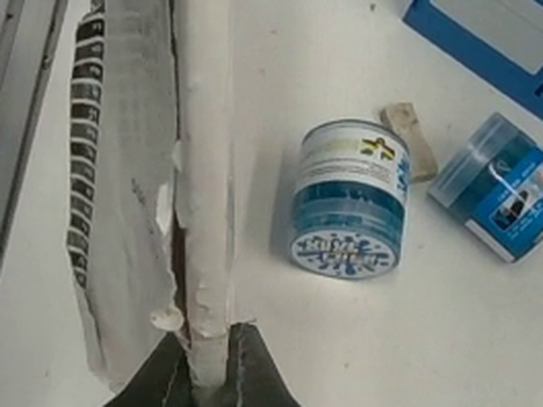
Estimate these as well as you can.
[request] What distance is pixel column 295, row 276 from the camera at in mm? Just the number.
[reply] 478
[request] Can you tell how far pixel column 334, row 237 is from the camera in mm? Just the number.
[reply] 438
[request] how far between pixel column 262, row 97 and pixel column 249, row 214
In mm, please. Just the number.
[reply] 86
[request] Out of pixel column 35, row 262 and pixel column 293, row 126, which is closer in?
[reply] pixel column 35, row 262
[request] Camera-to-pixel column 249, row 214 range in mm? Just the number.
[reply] 490
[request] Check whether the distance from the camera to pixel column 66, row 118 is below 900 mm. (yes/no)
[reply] Yes
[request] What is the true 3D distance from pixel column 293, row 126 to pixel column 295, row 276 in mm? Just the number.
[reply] 105
